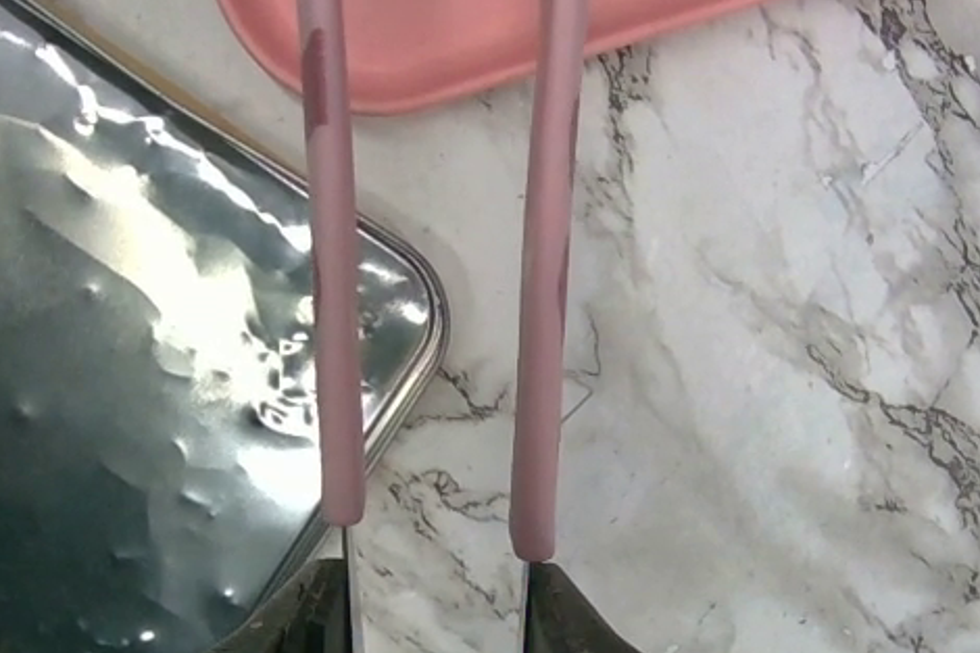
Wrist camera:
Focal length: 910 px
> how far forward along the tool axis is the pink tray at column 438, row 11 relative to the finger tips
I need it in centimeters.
11.8 cm
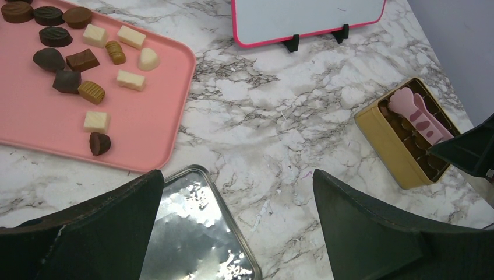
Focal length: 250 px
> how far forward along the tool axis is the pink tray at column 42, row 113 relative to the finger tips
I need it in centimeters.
14.9 cm
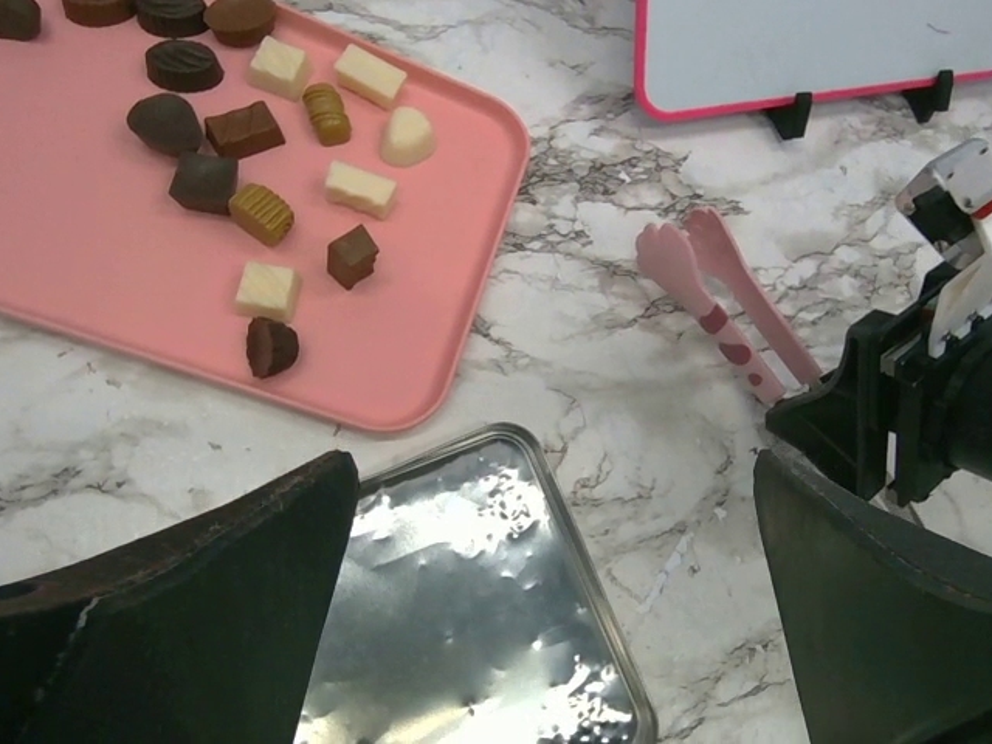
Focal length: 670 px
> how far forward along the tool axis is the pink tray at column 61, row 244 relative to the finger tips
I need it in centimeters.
17.6 cm
